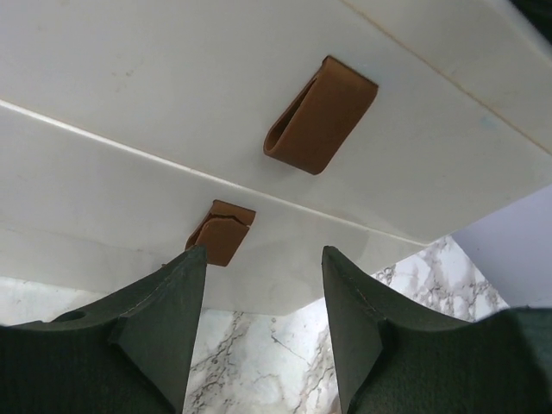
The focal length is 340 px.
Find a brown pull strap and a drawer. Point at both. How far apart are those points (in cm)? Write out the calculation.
Brown pull strap: pixel (309, 133), depth: about 10.9 cm
Drawer: pixel (186, 82), depth: about 10.0 cm
Gap in the image plane: about 3.9 cm
Depth gap = 10.9 - 10.0 = 0.9 cm
Distance = sqrt(gap in the image plane^2 + depth gap^2) = sqrt(3.9^2 + 0.9^2) = 4.0 cm
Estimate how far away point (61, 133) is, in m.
0.11
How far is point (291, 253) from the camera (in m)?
0.20
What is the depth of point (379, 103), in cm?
10.9
